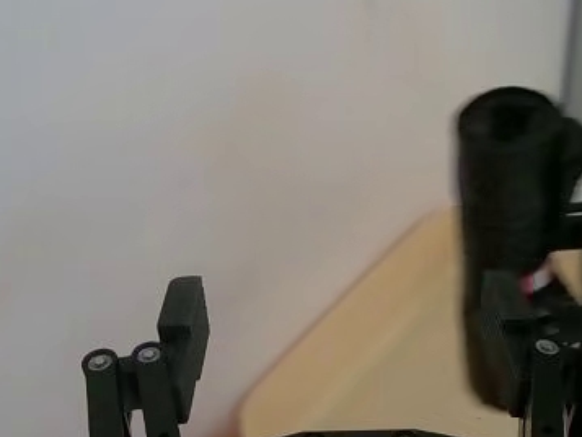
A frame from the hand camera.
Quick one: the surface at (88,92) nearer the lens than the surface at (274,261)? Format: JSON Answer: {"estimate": true}
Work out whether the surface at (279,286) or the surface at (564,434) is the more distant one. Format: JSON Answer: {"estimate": "surface at (279,286)"}
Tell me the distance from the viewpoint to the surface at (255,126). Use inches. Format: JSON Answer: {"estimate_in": 16.0}
